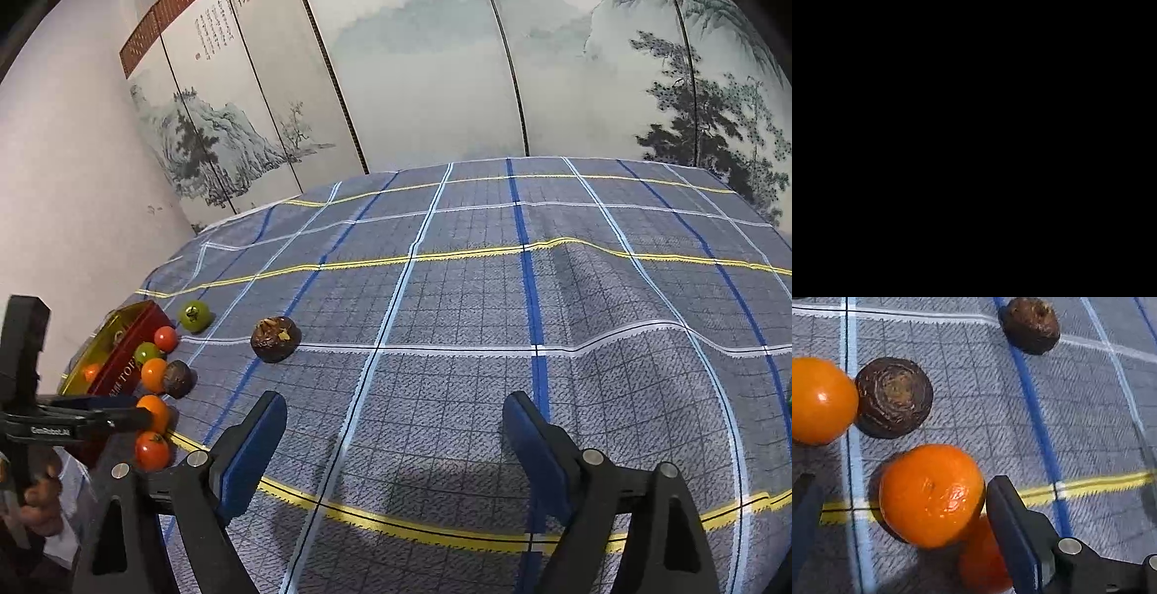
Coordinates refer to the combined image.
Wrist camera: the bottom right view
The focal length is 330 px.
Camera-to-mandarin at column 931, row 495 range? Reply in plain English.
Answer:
11.0 cm, roughly.
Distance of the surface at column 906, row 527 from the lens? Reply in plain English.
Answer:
11.3 cm or so.
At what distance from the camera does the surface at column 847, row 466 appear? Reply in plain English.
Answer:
Maybe 13.2 cm.
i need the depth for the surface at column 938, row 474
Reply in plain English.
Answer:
I'd say 11.2 cm.
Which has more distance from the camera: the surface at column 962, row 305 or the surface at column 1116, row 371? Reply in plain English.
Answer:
The surface at column 1116, row 371, by depth.
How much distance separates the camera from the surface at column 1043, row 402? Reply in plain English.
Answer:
19.2 cm from the camera.
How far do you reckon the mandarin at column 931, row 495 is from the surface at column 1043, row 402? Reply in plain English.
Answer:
The distance is about 10.8 cm.
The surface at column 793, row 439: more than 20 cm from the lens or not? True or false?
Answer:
false
